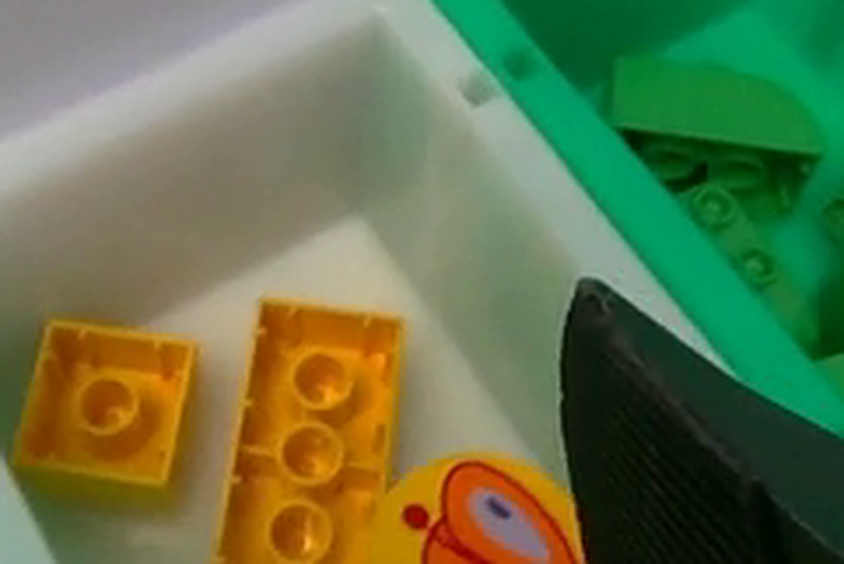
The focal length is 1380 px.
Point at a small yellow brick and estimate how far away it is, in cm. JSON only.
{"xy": [110, 404], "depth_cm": 28.4}
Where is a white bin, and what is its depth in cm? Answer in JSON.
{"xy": [285, 183], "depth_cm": 29.8}
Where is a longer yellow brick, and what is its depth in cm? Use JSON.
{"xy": [309, 457], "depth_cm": 27.7}
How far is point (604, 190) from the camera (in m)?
0.244
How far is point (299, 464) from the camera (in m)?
0.276
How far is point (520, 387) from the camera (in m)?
0.286
